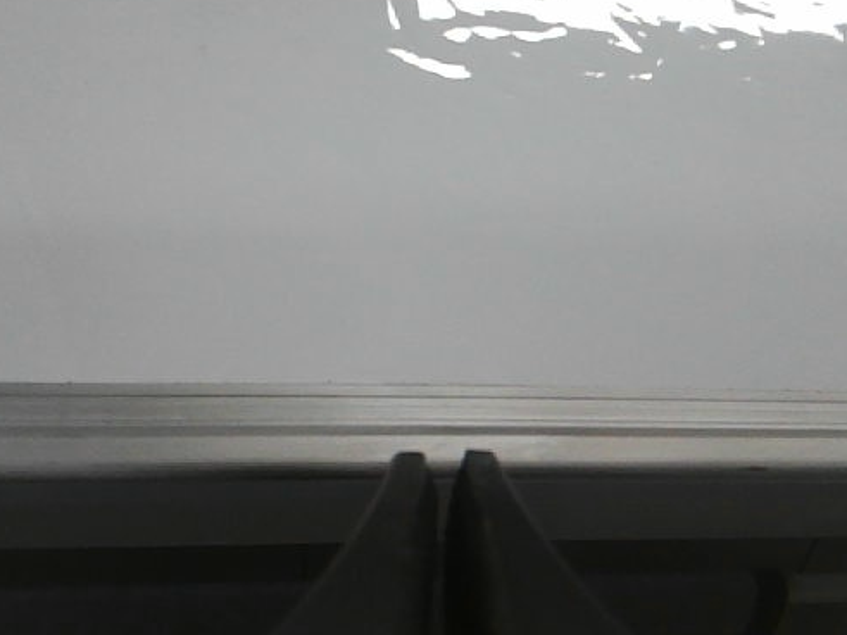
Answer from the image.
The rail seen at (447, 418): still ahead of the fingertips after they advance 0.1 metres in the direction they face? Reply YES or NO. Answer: NO
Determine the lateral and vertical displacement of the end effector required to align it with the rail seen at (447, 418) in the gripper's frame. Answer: right by 0.001 metres / down by 0.023 metres
